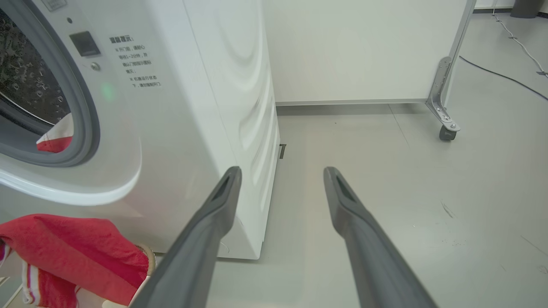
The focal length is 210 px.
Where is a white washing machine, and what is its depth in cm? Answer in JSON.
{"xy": [149, 65], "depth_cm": 18.8}
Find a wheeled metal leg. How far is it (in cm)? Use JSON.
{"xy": [450, 128], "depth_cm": 67.9}
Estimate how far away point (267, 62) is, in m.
0.60
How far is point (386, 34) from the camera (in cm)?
66.5
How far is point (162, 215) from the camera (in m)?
0.37
